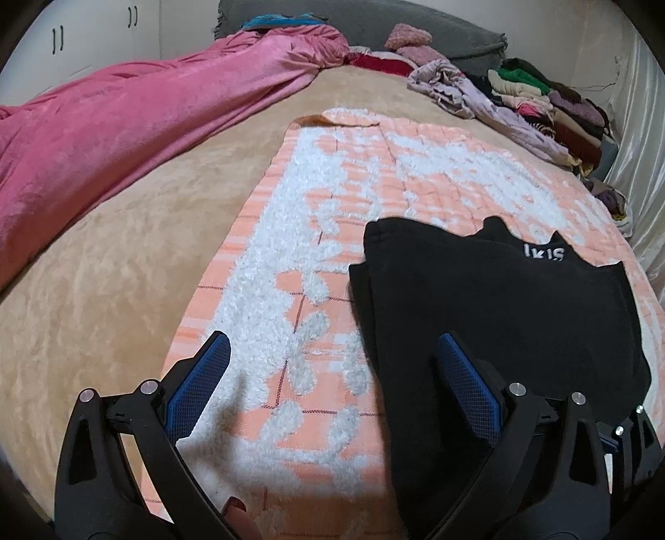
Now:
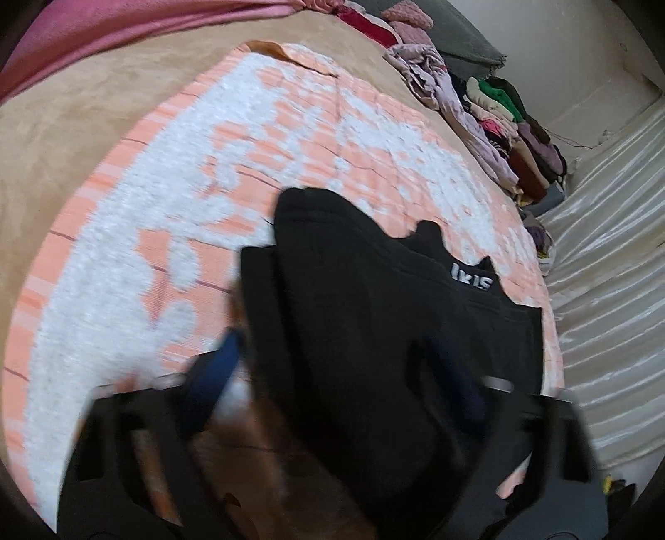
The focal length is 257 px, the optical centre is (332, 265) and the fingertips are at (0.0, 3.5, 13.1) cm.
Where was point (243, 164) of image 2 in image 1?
[337, 215]
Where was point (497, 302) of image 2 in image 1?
[575, 267]
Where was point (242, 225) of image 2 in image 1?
[352, 256]
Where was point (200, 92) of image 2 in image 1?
[281, 171]
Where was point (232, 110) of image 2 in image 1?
[311, 179]
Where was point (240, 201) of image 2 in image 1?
[344, 241]
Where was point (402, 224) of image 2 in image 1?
[473, 227]
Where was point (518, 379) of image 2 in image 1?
[612, 336]
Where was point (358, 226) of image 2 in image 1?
[421, 235]
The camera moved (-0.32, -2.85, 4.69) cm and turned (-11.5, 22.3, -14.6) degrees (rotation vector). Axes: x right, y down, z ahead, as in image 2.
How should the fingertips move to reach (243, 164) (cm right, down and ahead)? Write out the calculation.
Match in image 1: (337, 215)
Lens distortion: too large to triangulate
Estimated depth: about 15.3 cm
Right of the camera: about -5.9 cm
Down from the camera: about -6.7 cm
From the fingertips = (right, down, depth) - fingertips = (-5.9, -6.7, 15.3) - (0.0, 3.5, 13.1) = (-5.9, -10.2, 2.2) cm
Between the fingers? no
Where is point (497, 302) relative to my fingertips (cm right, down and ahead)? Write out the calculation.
Match in image 1: (575, 267)
Lens distortion: too large to triangulate
Estimated depth: about 24.9 cm
Right of the camera: about 19.0 cm
Down from the camera: about 4.3 cm
From the fingertips = (right, down, depth) - fingertips = (19.0, 4.3, 24.9) - (0.0, 3.5, 13.1) = (19.0, 0.8, 11.8) cm
Between the fingers? no
